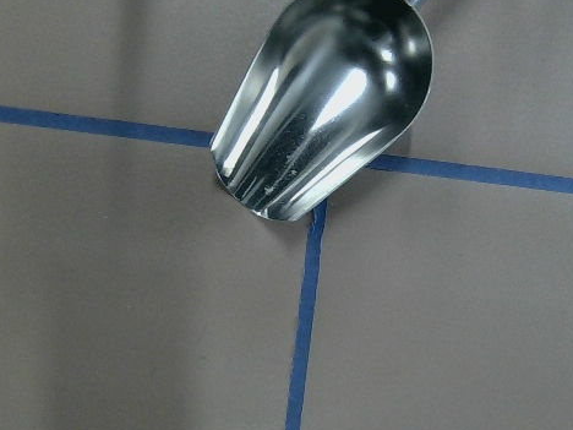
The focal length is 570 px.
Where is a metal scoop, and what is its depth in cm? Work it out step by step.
Location: (334, 85)
Opposite edges: (262, 45), (405, 127)
Apparent size = √((405 - 262)² + (127 - 45)²) = 165 px
Actual size ≈ 9.7 cm
Depth = focal length × actual size / apparent size = 570 × 9.7 / 165 = 33.5 cm
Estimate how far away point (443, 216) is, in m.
0.371
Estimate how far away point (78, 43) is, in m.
0.354
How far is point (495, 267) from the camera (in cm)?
37.4
